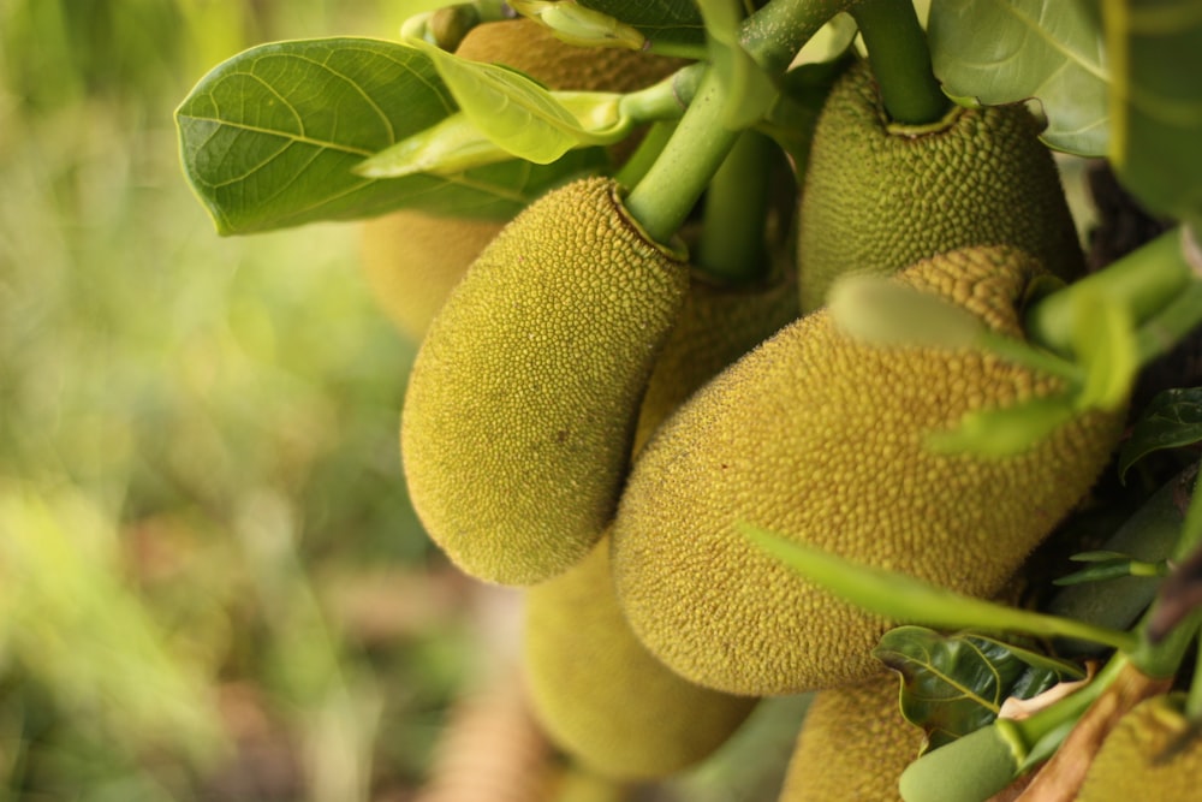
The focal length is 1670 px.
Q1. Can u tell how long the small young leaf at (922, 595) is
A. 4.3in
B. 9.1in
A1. A.

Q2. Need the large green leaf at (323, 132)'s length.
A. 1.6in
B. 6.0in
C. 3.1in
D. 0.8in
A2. B.

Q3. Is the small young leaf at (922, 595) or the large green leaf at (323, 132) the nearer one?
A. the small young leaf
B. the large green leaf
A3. A.

